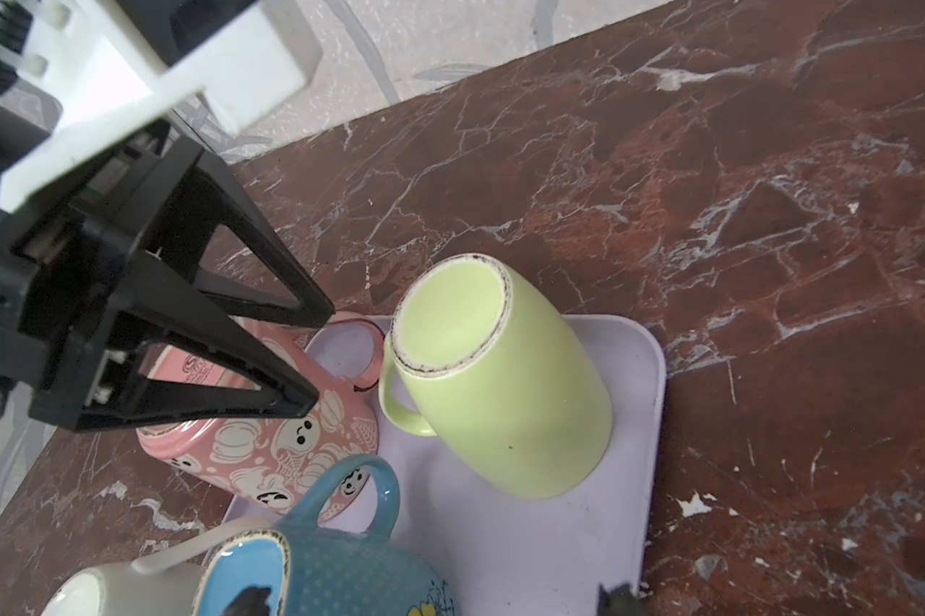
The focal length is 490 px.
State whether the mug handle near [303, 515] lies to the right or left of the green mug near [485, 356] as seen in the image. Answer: left
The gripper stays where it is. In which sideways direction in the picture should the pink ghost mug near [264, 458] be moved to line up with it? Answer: right
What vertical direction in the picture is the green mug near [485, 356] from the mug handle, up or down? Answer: up
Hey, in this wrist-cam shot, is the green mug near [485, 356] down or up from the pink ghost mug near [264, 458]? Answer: up
